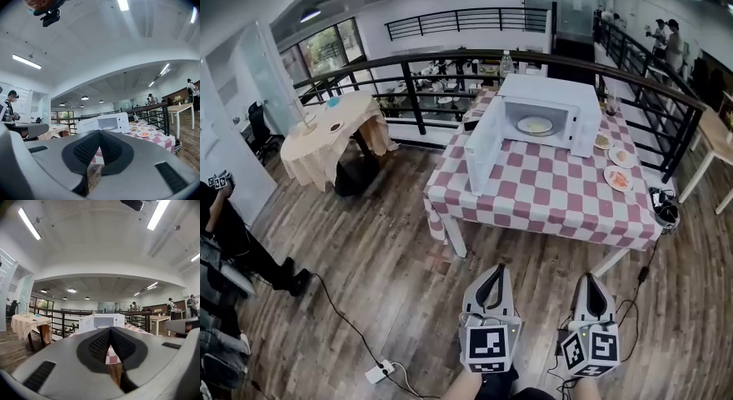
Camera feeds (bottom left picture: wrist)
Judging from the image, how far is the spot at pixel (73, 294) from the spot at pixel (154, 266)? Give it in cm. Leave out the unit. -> 585.7
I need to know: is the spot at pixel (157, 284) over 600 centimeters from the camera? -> No.
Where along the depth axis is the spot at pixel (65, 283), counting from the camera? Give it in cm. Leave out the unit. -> 394.4
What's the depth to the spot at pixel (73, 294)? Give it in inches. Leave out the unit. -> 204.9
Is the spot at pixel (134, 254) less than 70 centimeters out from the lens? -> No.
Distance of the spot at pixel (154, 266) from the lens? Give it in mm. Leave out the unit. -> 1517
